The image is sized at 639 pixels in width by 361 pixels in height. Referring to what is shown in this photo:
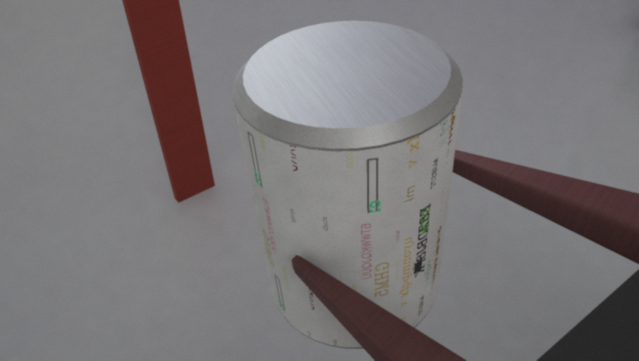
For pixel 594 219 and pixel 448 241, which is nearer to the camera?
pixel 594 219

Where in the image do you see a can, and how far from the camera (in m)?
(350, 165), 0.153 m

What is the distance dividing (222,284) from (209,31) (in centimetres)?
187.7

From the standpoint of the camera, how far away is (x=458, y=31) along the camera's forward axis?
121.95 inches

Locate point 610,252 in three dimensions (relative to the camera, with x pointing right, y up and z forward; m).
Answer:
(0.982, -0.243, 1.837)

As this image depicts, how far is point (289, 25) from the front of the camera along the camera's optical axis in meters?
3.207

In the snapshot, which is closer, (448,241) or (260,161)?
(260,161)

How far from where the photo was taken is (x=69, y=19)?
10.898 feet

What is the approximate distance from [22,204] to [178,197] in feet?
1.966

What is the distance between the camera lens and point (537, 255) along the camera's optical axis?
183.4 centimetres

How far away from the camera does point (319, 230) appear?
174mm

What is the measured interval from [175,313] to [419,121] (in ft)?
5.444

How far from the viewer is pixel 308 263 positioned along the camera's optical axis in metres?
0.181

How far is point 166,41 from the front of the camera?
1.684 metres

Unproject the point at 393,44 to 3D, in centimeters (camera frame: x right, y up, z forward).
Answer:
(2.5, 4.6, 18.3)

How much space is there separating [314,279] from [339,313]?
14 millimetres

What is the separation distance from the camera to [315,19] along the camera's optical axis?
3254mm

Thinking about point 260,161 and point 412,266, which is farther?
point 412,266
